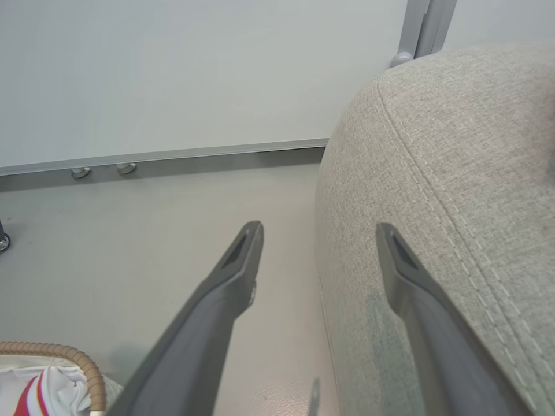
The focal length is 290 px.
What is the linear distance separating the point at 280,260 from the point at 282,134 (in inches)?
9.52

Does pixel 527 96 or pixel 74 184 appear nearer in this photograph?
pixel 527 96

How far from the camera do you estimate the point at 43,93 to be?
481mm

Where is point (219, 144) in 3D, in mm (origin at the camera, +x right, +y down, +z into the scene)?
(-111, -123, 566)

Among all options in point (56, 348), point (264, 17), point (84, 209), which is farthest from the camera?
point (84, 209)

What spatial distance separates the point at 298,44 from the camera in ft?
1.414

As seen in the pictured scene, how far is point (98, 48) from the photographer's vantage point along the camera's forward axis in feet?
1.417

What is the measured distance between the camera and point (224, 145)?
56.8cm

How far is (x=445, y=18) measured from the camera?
403mm

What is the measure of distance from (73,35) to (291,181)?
16.15 inches

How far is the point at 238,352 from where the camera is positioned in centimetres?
39.4

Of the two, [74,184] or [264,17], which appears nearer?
[264,17]

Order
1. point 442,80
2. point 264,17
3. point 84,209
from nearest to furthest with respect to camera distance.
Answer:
point 442,80 → point 264,17 → point 84,209

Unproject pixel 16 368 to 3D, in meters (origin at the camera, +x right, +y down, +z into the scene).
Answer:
(-0.260, 0.161, 0.297)

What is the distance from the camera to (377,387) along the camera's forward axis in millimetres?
131

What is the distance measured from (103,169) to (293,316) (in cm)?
55.1

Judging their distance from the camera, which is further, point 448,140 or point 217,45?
point 217,45

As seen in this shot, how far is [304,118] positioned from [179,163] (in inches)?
12.22

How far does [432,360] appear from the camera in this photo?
5.9 cm

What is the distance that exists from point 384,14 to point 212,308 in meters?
0.483

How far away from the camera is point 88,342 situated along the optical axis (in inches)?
16.85

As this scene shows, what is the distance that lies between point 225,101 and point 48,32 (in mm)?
255

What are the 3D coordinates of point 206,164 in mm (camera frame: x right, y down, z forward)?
(-156, -97, 656)
